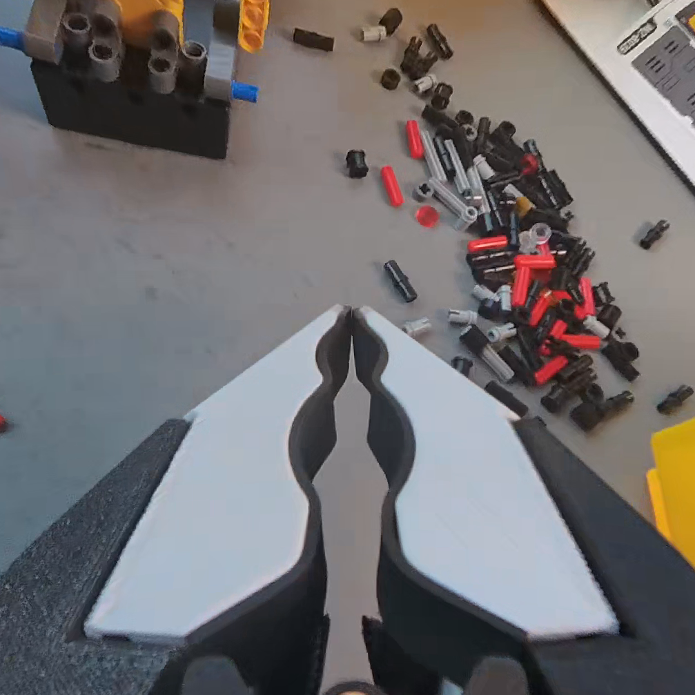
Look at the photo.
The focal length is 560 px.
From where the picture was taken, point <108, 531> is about 7.5cm away.
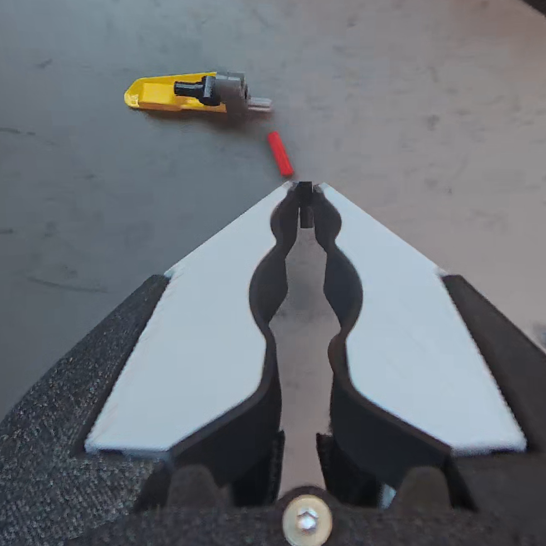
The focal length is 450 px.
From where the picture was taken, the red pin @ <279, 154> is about 15.6cm away.
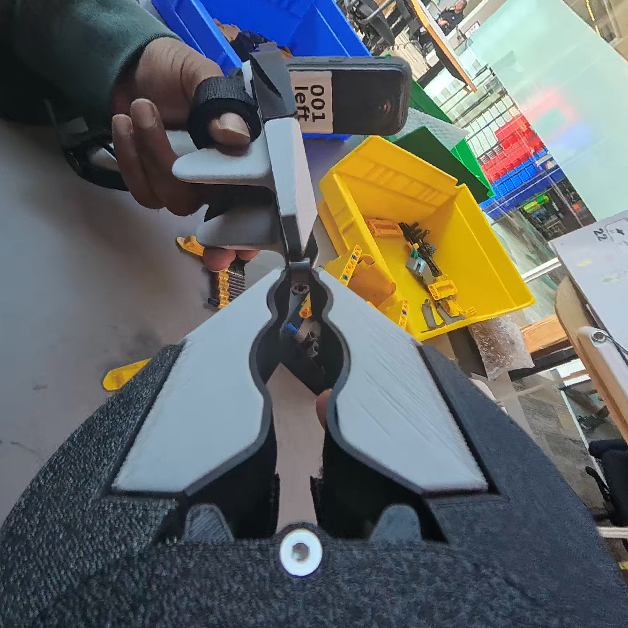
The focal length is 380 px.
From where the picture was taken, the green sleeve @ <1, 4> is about 19.0cm away.
